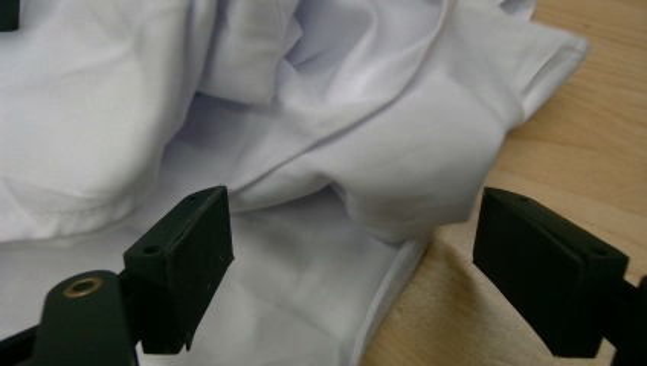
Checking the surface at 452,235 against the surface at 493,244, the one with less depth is the surface at 493,244.
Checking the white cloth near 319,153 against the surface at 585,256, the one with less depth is the surface at 585,256.
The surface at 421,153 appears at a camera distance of 8 cm.
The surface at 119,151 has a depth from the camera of 9 cm.
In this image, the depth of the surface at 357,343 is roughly 9 cm.
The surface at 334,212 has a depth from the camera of 10 cm.
